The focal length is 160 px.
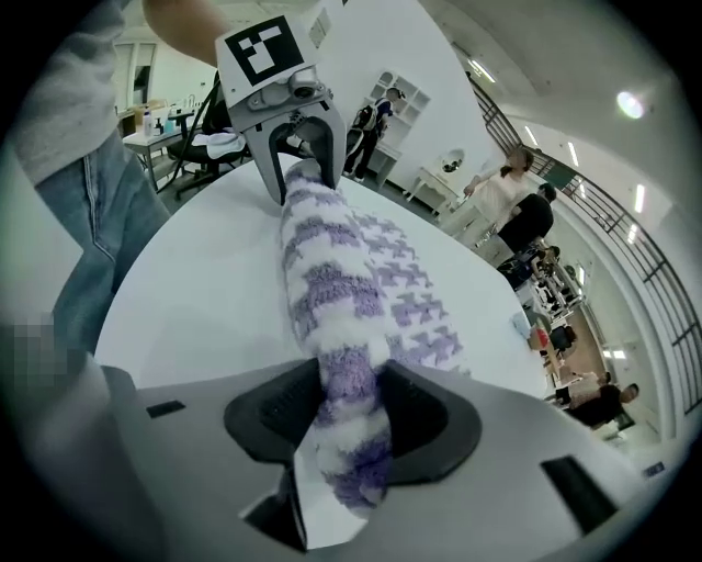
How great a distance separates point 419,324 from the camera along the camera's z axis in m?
0.198

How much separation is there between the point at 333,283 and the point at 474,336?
0.926 ft

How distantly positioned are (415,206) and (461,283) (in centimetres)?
356.4

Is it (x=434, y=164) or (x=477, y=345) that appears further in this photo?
(x=434, y=164)

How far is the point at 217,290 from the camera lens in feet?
0.399

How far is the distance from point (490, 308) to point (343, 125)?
498 mm

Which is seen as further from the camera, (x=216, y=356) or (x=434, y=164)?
(x=434, y=164)

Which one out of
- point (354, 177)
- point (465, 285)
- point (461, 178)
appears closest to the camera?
point (465, 285)

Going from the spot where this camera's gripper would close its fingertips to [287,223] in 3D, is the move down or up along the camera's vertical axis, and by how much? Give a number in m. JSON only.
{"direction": "up", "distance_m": 0.108}

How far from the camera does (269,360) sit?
11.4 cm

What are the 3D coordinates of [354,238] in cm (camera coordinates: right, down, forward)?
(0.1, -3.4, 14.1)

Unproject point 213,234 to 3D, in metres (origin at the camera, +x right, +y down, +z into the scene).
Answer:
(-0.154, -0.049, 0.146)

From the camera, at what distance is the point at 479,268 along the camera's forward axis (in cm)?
50.3

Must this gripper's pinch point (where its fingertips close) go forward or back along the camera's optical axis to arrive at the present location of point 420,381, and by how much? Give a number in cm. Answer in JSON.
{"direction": "back", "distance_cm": 3.4}

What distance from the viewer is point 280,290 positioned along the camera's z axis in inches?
5.93

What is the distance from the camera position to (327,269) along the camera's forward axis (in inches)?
4.72

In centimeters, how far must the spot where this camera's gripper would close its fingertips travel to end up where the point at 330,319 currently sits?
2.7

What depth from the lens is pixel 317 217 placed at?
0.473ft

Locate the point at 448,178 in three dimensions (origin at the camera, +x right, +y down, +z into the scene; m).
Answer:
(2.137, -2.280, 3.127)

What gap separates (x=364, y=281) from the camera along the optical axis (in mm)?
119

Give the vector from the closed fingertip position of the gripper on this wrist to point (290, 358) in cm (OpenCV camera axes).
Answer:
(-4.5, 1.2, 1.5)

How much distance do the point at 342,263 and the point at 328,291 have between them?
2.3 cm

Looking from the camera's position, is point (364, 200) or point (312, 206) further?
point (364, 200)

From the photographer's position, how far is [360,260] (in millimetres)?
128

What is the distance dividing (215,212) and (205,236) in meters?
0.044

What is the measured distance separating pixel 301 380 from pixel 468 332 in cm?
28.9

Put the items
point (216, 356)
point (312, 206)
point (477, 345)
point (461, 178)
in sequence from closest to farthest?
point (216, 356)
point (312, 206)
point (477, 345)
point (461, 178)
